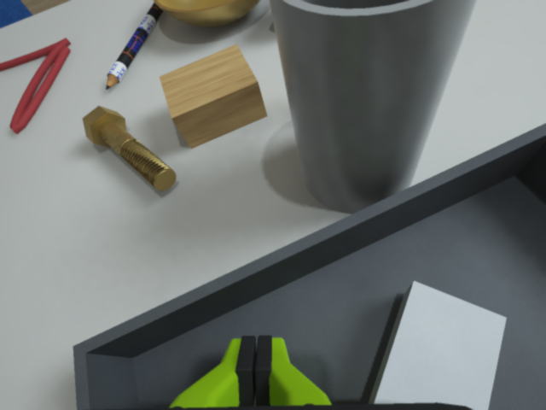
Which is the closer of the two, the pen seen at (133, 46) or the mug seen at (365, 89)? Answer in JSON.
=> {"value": "mug"}
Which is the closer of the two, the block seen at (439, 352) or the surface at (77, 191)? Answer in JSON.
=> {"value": "block seen at (439, 352)"}
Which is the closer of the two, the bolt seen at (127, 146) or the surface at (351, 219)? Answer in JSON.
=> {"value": "surface at (351, 219)"}
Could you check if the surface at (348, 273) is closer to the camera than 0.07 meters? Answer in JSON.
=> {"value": false}
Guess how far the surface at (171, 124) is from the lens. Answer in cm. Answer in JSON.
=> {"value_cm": 24.0}
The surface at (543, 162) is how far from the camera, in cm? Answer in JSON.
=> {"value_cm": 15.0}
